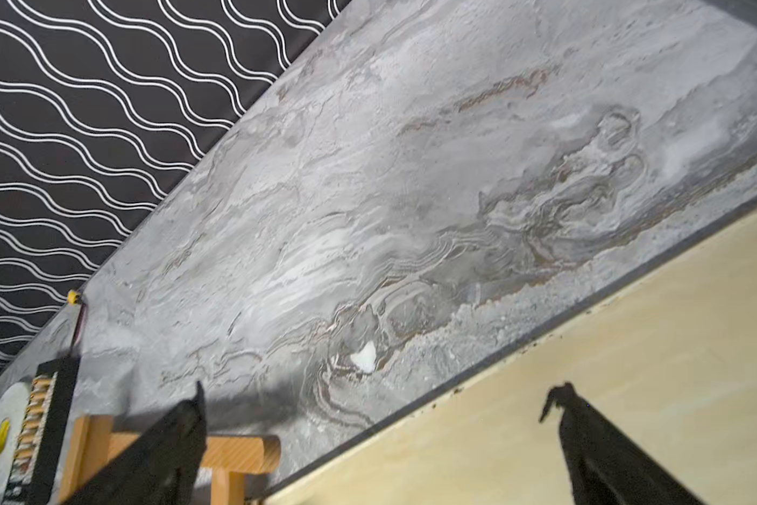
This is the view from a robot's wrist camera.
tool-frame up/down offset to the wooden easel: 158 millimeters down
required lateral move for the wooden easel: left
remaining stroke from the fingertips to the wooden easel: 87 millimeters
